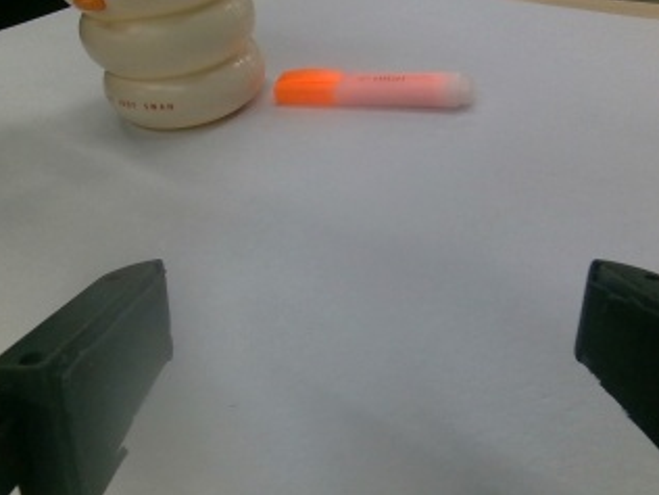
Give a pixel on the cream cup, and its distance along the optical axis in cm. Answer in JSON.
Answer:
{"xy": [174, 61], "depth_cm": 24.3}

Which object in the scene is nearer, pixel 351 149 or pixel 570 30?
pixel 351 149

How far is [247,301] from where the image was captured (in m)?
0.176

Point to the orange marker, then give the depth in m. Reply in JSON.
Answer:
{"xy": [370, 86], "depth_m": 0.268}

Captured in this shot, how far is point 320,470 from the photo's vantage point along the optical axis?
12.8cm

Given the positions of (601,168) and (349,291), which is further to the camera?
(601,168)

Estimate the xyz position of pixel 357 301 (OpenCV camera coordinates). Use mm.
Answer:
(11, 20, 171)

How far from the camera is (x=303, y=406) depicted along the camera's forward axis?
0.143m

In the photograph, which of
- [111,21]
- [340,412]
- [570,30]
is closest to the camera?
[340,412]

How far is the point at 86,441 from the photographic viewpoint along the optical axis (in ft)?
0.207

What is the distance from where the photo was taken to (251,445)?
135 millimetres

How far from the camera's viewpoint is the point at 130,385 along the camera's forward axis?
76 millimetres

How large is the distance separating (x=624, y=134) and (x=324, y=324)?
18.8 centimetres

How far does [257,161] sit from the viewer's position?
0.805ft

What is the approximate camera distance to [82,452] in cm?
6.3

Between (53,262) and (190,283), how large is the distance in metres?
0.070

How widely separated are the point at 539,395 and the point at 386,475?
0.053 m

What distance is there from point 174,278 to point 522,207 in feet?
0.502

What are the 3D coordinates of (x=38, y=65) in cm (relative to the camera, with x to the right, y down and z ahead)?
(-24.7, -15.4, 38.3)
